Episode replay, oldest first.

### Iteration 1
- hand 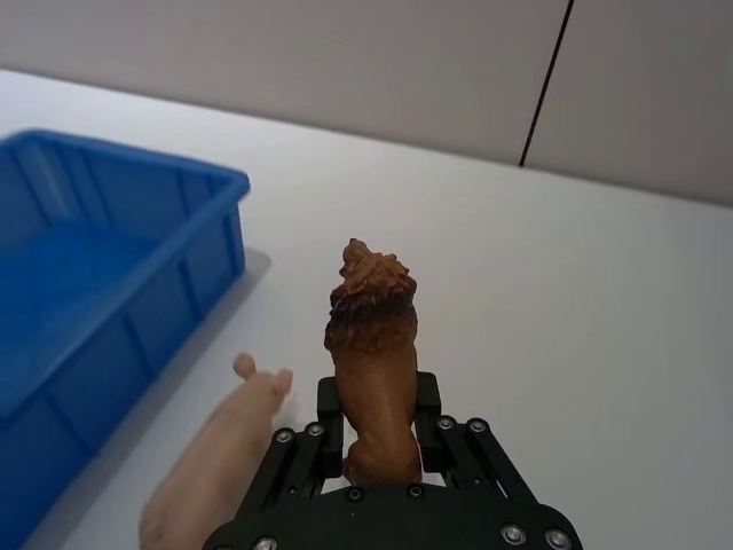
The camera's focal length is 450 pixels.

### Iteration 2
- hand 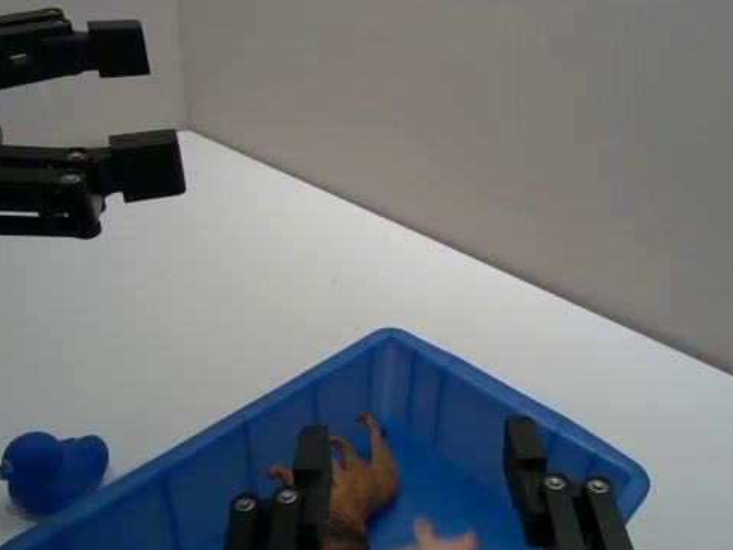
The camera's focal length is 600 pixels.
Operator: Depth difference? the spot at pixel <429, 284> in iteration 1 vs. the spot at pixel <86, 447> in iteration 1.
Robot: roughly 11.8cm
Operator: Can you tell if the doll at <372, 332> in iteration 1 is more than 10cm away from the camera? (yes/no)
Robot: yes

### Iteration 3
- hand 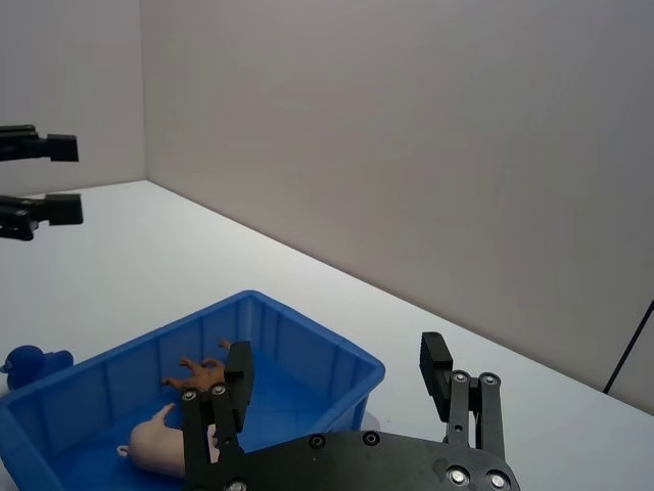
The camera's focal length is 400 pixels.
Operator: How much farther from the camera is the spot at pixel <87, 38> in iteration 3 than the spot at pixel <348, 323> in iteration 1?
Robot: 60.2cm
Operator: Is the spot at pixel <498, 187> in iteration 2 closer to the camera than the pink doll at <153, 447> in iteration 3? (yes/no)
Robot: no
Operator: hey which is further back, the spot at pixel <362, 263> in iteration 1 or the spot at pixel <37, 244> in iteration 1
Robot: the spot at pixel <37, 244> in iteration 1
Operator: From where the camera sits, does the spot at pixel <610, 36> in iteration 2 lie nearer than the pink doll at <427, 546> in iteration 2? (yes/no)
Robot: no
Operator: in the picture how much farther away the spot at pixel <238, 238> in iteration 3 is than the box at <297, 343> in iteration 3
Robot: roughly 31.4cm
